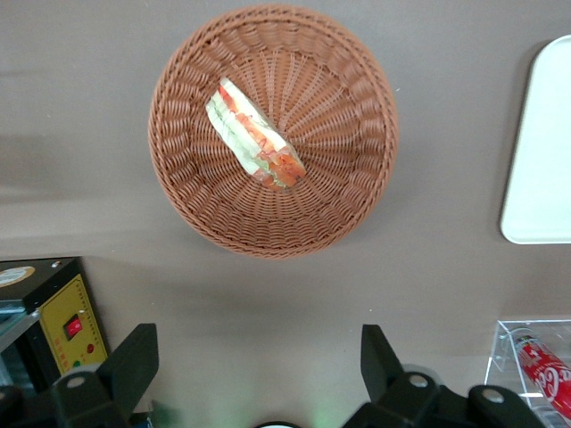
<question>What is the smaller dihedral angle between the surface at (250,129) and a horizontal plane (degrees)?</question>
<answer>51 degrees</answer>
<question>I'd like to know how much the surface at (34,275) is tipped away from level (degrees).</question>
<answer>90 degrees</answer>
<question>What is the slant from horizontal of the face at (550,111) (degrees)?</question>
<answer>1 degree</answer>
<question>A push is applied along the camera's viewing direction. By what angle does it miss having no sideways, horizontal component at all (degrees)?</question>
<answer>20 degrees</answer>
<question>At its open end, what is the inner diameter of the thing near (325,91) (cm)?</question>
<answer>27.3cm</answer>
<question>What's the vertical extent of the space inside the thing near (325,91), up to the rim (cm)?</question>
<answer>4.4cm</answer>
